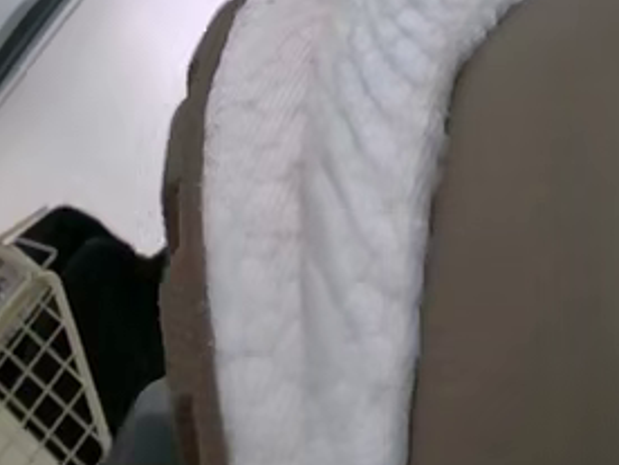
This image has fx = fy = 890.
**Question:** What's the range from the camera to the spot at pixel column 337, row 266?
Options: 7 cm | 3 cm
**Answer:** 7 cm

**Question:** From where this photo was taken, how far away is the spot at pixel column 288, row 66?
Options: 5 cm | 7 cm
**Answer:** 7 cm

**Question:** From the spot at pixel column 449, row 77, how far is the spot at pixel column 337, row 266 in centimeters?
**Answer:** 2 cm.

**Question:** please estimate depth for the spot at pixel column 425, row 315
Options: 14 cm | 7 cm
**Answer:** 7 cm

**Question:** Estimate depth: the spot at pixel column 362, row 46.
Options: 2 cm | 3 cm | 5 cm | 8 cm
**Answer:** 8 cm

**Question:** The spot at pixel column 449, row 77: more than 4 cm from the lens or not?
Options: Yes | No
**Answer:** Yes

